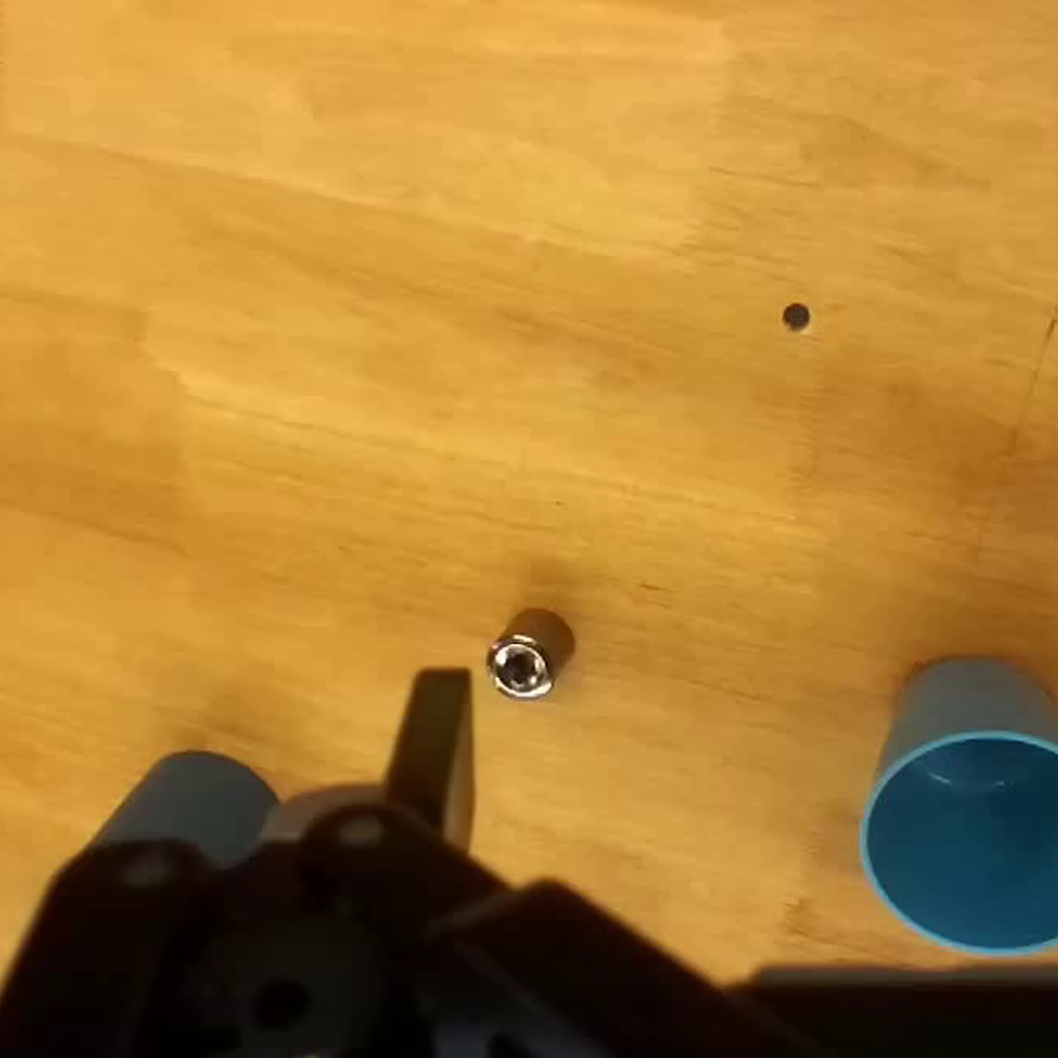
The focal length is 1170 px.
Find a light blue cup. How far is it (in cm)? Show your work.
Pixel: (998, 860)
Endpoints: (910, 682), (1043, 948)
Size in the image = sqrt((1043 - 910)^2 + (948 - 682)^2) = 297 px
Actual size: about 9.4 cm
Depth = focal length * actual size / size in the image = 1170 * 9.4 / 297 = 37.0 cm
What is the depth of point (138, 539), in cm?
48.8
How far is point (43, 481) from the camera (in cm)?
48.9
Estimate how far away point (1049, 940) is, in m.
0.360
